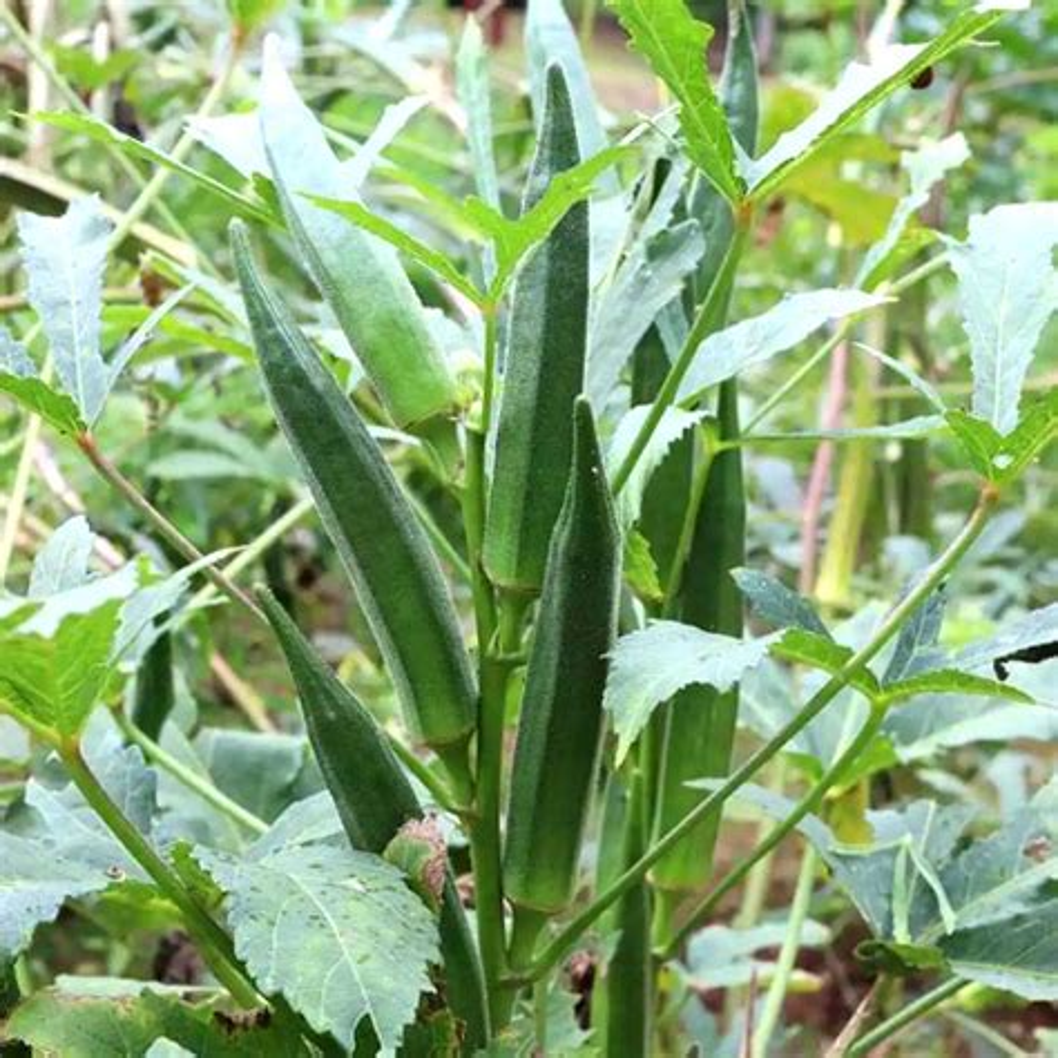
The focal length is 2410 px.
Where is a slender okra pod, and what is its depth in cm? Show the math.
Location: (367, 527)
Edges: (233, 224), (465, 800)
Size in pixels = sqrt((465 - 233)**2 + (800 - 224)**2) = 621 px
Physical size ~ 15.3 cm
Depth = focal length * physical size / size in pixels = 2410 * 15.3 / 621 = 59.4 cm
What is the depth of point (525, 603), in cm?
59.8
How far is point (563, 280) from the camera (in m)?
0.597
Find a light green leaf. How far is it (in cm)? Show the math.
Location: (331, 936)
Edges: (199, 851), (418, 1001)
Size in pixels = sqrt((418 - 199)**2 + (1001 - 851)**2) = 265 px
Physical size ~ 5.8 cm
Depth = focal length * physical size / size in pixels = 2410 * 5.8 / 265 = 52.7 cm
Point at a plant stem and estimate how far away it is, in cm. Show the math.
Location: (780, 735)
Edges: (534, 976), (998, 494)
Size in pixels = sqrt((998 - 534)**2 + (976 - 494)**2) = 669 px
Physical size ~ 15.7 cm
Depth = focal length * physical size / size in pixels = 2410 * 15.7 / 669 = 56.6 cm
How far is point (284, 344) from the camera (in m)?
0.580
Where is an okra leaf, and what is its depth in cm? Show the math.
Location: (159, 161)
Edges: (34, 114), (275, 219)
Size in pixels = sqrt((275 - 34)**2 + (219 - 114)**2) = 263 px
Physical size ~ 6.5 cm
Depth = focal length * physical size / size in pixels = 2410 * 6.5 / 263 = 59.6 cm
